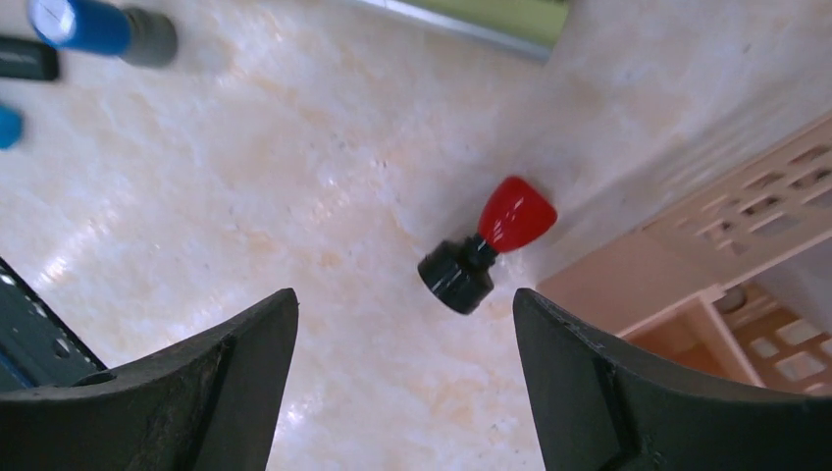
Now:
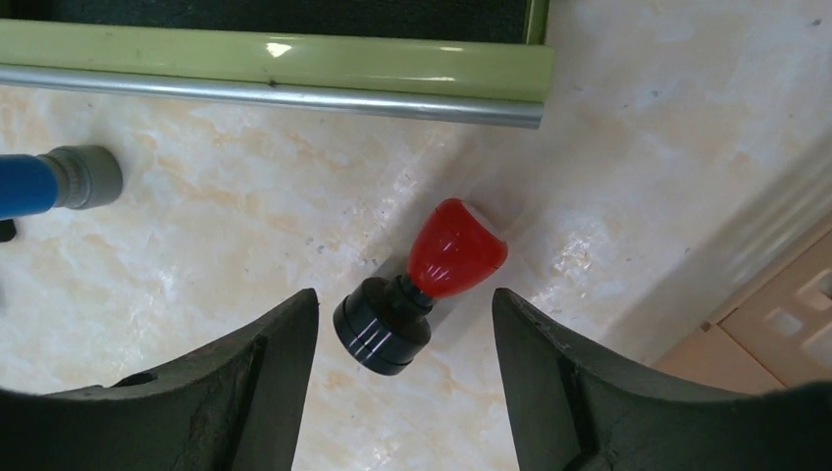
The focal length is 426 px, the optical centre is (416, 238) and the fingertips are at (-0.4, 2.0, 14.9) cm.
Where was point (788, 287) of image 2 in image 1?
[697, 206]
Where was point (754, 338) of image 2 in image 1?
[667, 237]
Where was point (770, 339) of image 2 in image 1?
[677, 238]
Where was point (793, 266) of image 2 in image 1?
[703, 198]
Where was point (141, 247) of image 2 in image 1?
[180, 114]
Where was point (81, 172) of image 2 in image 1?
[148, 32]
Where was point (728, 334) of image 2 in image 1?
[650, 235]
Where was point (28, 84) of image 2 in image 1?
out of view
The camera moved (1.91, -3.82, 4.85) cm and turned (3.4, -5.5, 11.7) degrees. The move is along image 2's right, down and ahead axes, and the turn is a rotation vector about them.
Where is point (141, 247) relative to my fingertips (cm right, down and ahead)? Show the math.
In image 1: (180, 114)
Lens distortion: small
Without the rotation = (180, 114) rotated by (-3.4, 5.5, -11.7) degrees = (217, 189)
Shift in x = 217 - 141 = 76 px
Pixels from centre = 217 - 416 = -199 px
Depth = (focal length * move right - pixels from centre * move ahead) / shift = (426 * 1.91 - (-199) * 4.85) / 76 = (813.66 - (-965.15)) / 76 = 1778.81 / 76 = 23.4 cm
Right of the camera: about -15.3 cm
Down from the camera: about 0.5 cm
Offset = (right, down, depth) - fingertips = (-15.3, 0.5, 23.4) - (-0.4, 2.0, 14.9) = (-14.9, -1.5, 8.5) cm
If I closed now, would that point be between the fingertips? no
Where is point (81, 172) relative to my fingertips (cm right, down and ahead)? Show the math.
In image 1: (148, 32)
Lens distortion: small
Without the rotation = (148, 32) rotated by (-3.4, 5.5, -11.7) degrees = (177, 122)
Shift in x = 177 - 81 = 96 px
Pixels from centre = 177 - 416 = -239 px
Depth = (focal length * move right - pixels from centre * move ahead) / shift = (426 * 1.91 - (-239) * 4.85) / 96 = (813.66 - (-1159.15)) / 96 = 1972.81 / 96 = 20.6 cm
Right of the camera: about -16.5 cm
Down from the camera: about -3.2 cm
Offset = (right, down, depth) - fingertips = (-16.5, -3.2, 20.6) - (-0.4, 2.0, 14.9) = (-16.1, -5.2, 5.7) cm
If I closed now, would that point be between the fingertips? no
